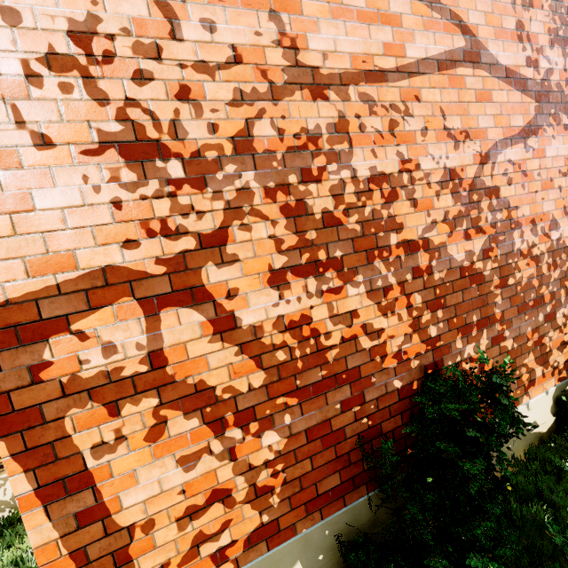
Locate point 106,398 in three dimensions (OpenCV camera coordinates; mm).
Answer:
(-1156, 747, 1846)

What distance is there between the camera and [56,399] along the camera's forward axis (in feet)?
5.74

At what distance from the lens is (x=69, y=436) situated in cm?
178

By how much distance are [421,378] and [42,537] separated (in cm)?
313

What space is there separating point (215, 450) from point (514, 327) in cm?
352

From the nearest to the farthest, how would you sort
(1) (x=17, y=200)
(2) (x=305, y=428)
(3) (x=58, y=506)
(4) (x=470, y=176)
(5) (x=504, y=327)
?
(1) (x=17, y=200) → (3) (x=58, y=506) → (2) (x=305, y=428) → (4) (x=470, y=176) → (5) (x=504, y=327)

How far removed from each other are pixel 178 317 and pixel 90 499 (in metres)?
1.28

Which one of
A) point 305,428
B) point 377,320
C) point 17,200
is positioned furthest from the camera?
point 377,320

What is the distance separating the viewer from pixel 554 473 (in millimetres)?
3332

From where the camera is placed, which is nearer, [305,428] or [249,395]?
[249,395]

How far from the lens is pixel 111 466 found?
1876 mm

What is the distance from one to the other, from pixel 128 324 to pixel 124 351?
0.18 m

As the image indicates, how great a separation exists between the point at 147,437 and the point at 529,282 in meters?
4.26

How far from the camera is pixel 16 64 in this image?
160cm

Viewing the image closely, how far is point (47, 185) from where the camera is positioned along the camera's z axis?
1.68 m

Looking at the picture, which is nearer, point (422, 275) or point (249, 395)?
point (249, 395)

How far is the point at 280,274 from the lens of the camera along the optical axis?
88.2 inches

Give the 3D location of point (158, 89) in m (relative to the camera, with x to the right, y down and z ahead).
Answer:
(-0.82, -1.28, 1.86)

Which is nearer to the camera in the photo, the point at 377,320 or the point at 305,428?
the point at 305,428

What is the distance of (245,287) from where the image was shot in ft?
7.03

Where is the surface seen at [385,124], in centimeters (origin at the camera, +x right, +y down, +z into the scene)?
(91, -142, 253)

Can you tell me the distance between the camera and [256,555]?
7.50 feet

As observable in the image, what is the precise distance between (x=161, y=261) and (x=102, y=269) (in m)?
0.35
